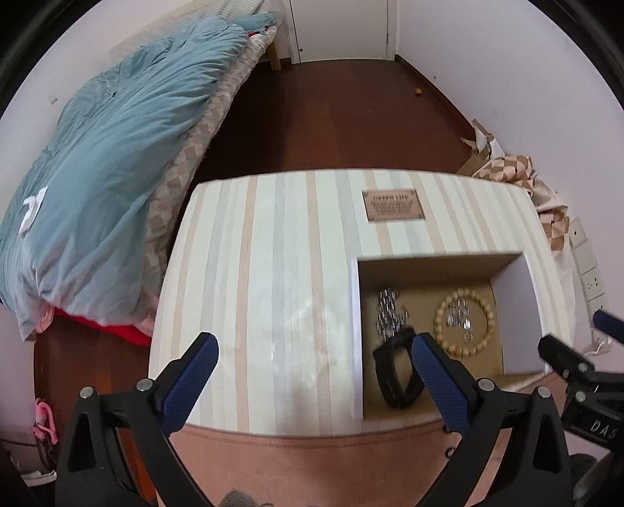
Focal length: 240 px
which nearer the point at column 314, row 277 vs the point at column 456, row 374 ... point at column 456, row 374
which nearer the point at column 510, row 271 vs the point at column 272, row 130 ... point at column 510, row 271
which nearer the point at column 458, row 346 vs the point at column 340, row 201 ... point at column 458, row 346
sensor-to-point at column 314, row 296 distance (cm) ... 24.3
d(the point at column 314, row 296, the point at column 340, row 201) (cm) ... 12.6
